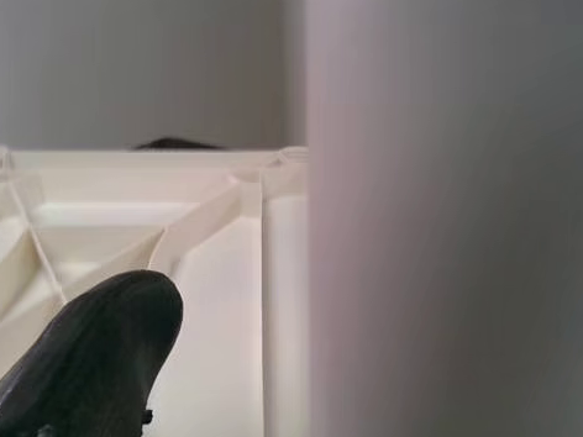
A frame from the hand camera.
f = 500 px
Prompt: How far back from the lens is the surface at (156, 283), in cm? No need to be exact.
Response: around 9 centimetres

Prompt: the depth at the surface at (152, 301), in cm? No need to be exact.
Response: around 9 centimetres

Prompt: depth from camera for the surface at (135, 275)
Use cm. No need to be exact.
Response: around 9 centimetres

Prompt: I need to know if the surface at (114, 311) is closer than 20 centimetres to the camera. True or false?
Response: true

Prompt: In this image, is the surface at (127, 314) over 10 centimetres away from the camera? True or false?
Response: false

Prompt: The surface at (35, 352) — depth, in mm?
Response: around 67 millimetres

